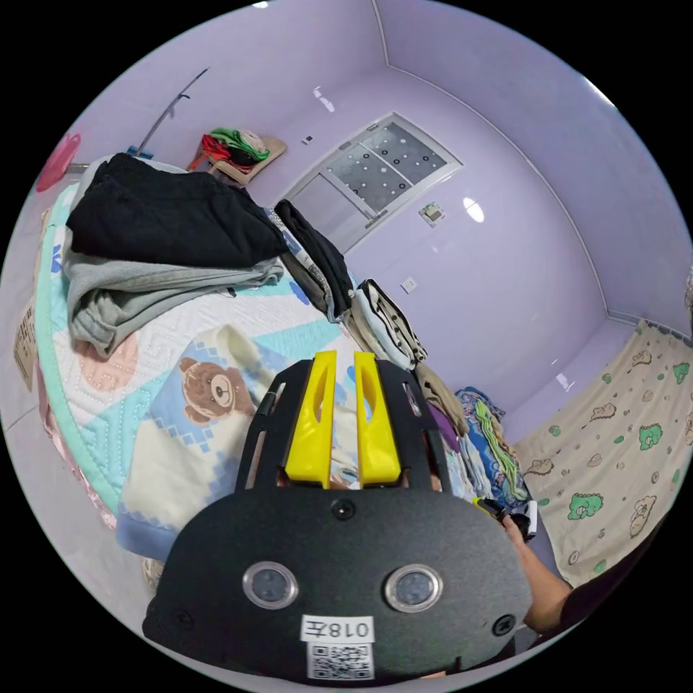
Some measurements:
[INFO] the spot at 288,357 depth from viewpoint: 0.302 m
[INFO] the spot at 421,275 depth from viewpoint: 1.720 m
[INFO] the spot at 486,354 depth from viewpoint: 1.781 m
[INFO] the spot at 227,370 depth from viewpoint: 0.167 m
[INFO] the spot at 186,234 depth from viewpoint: 0.176 m
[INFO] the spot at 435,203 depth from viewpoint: 1.488 m
